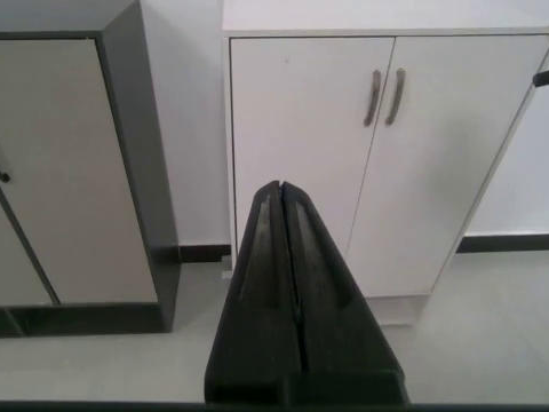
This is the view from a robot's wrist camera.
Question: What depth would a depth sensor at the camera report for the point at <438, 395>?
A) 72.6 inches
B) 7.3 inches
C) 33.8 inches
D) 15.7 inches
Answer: C

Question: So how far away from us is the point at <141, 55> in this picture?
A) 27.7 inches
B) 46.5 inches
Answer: A

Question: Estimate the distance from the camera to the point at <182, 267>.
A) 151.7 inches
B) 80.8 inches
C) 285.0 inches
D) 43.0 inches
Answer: D

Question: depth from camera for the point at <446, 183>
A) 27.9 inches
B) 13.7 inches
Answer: A

